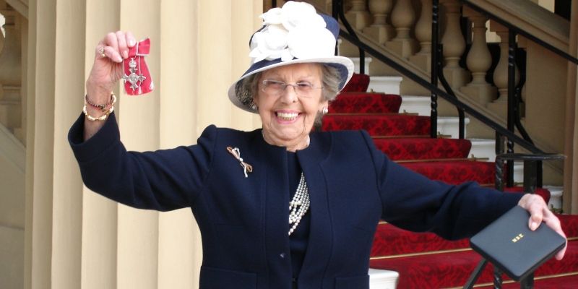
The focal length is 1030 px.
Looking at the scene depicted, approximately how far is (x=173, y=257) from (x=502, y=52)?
400cm

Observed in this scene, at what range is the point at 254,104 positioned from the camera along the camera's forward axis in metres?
2.44

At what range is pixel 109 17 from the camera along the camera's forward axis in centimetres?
339

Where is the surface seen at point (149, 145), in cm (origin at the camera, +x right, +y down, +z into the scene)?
(-46, 0, 338)

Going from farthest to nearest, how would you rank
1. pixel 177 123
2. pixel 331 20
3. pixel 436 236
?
pixel 436 236 > pixel 177 123 > pixel 331 20

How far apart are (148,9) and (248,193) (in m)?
1.30

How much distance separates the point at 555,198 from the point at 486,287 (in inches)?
58.7

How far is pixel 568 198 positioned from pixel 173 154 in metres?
4.35

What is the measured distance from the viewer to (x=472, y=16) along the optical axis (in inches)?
271

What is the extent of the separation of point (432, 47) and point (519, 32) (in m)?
0.58

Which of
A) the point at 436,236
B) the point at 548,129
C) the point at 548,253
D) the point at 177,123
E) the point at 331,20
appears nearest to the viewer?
the point at 548,253

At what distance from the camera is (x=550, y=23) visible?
654cm

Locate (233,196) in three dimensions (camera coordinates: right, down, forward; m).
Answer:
(-0.12, 0.11, 2.23)

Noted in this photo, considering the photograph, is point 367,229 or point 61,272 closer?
point 367,229

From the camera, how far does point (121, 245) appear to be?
3328 millimetres

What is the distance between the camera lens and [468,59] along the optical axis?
22.8ft

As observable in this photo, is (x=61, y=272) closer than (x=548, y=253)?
No

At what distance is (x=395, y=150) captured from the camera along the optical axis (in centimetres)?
588

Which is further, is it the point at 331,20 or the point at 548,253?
the point at 331,20

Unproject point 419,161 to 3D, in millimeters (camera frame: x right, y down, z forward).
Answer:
(756, 98, 5988)

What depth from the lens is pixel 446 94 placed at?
6.18 meters

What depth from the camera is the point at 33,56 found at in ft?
12.1

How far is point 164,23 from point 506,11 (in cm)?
381
